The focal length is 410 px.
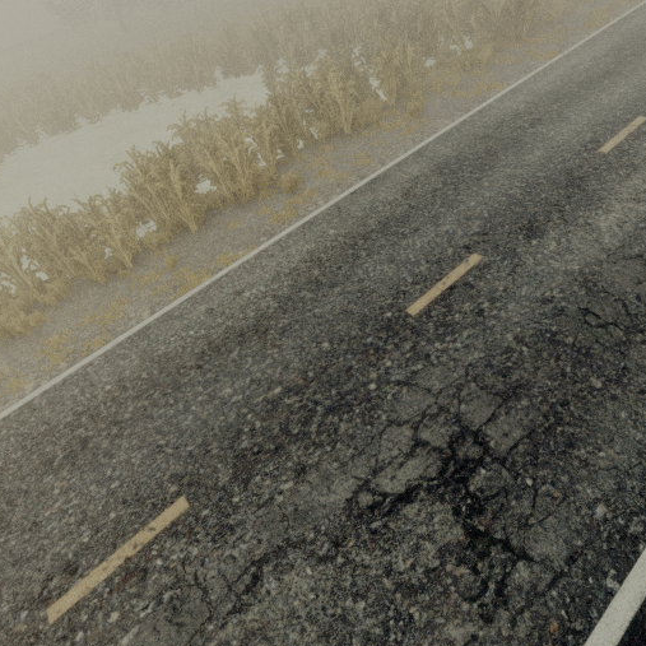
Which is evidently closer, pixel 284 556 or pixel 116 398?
pixel 284 556

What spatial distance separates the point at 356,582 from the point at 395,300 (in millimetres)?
3937

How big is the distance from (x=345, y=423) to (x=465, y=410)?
1512 mm

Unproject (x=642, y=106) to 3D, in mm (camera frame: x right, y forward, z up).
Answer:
(7232, 9412, 4951)

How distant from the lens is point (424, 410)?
541 centimetres

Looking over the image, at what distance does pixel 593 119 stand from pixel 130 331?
1109cm

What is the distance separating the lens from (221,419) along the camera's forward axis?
5.79m

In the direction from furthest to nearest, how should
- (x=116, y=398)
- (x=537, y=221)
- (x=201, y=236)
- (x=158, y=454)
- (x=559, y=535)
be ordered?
(x=201, y=236) → (x=537, y=221) → (x=116, y=398) → (x=158, y=454) → (x=559, y=535)

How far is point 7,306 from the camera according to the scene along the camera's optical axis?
891cm

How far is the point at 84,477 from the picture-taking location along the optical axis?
554cm

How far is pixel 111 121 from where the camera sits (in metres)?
18.9

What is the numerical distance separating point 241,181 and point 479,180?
18.4 ft

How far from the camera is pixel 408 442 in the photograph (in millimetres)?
5174

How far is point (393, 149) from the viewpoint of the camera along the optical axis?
1071 centimetres

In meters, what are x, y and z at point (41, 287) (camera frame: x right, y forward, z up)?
(-6.76, 9.32, 0.87)

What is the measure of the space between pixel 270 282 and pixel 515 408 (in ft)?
14.8

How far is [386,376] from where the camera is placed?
19.1 ft

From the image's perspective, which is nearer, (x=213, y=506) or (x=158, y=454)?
(x=213, y=506)

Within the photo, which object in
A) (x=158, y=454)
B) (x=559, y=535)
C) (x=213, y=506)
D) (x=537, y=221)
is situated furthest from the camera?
(x=537, y=221)

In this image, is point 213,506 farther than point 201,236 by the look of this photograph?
No

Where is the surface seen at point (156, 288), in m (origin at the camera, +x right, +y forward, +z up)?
(-3.58, 8.48, 0.75)

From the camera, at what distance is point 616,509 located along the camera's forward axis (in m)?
4.50

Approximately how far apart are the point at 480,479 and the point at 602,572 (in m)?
1.22
